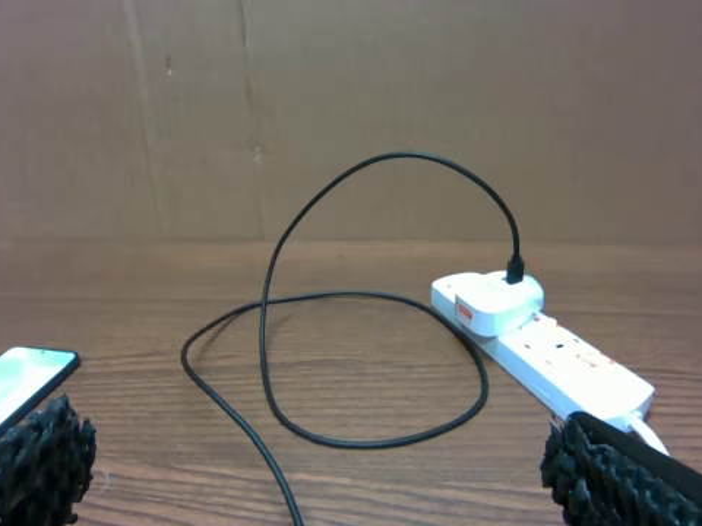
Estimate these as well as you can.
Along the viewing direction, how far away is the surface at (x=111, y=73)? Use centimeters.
57.1 centimeters.
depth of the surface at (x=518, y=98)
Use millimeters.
548 millimeters.
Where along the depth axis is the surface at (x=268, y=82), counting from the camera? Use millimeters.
562 millimeters.
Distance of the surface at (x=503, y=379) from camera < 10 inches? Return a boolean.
False
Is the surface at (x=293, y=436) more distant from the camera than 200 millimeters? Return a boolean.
True
